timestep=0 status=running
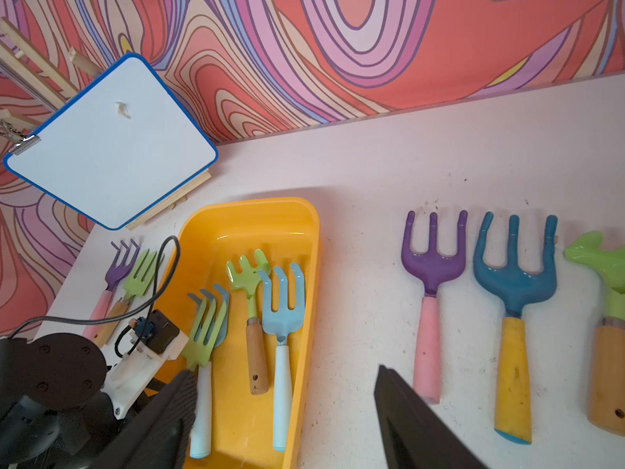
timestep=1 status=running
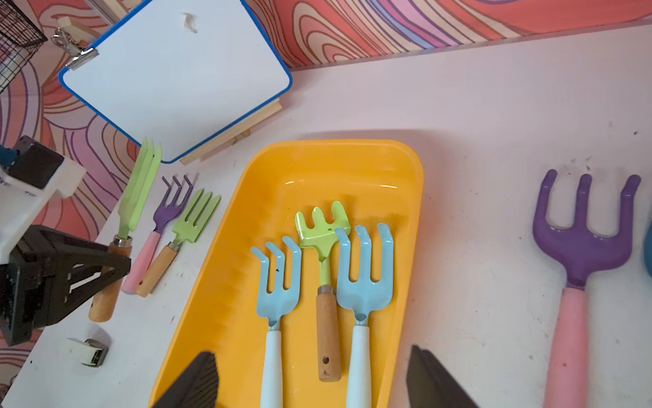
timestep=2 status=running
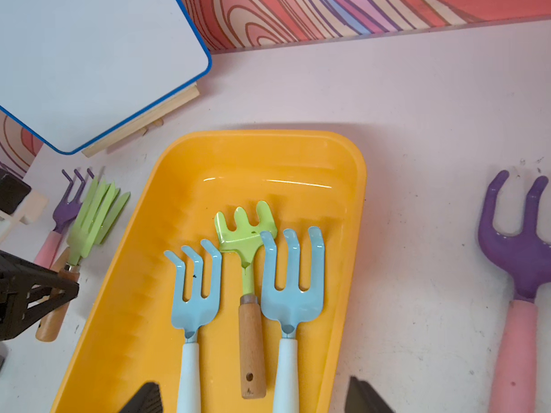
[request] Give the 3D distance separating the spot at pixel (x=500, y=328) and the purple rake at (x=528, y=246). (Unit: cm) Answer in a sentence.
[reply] I get 7.2 centimetres.
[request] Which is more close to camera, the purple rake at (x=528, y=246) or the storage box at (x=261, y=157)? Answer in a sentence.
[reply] It's the purple rake.
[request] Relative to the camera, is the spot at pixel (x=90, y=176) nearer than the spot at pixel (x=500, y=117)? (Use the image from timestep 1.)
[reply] no
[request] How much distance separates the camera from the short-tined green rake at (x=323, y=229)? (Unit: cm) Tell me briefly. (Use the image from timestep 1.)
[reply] Around 40.9 centimetres.
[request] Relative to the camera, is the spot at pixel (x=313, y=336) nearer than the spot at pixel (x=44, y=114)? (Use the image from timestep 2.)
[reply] yes
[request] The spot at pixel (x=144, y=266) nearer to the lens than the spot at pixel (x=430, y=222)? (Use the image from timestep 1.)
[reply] no
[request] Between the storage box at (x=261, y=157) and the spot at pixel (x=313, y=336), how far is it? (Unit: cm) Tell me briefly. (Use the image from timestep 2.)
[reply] 19.9 centimetres
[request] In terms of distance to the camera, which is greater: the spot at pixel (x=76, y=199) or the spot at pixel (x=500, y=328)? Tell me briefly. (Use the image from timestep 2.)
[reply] Looks like the spot at pixel (x=76, y=199).
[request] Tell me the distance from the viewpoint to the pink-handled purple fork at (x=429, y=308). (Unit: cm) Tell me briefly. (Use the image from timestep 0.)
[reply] Looks like 31.9 centimetres.
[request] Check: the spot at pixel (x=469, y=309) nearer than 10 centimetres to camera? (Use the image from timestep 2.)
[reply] no
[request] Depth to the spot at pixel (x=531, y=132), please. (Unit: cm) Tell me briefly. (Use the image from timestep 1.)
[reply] Around 37.4 centimetres.
